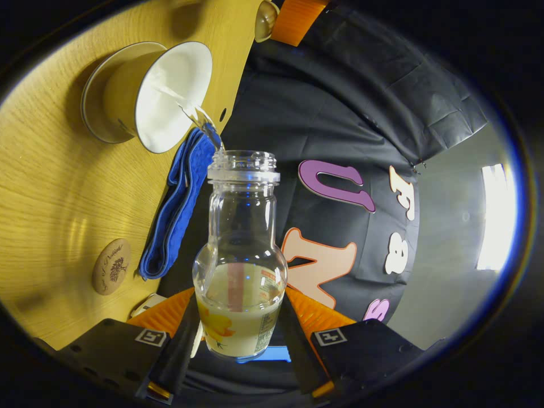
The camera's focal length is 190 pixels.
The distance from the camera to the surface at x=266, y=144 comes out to 660 millimetres.
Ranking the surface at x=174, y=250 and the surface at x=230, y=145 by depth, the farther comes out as the surface at x=230, y=145.
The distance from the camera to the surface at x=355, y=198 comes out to 707 millimetres.
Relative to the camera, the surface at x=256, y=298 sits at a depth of 83 millimetres.
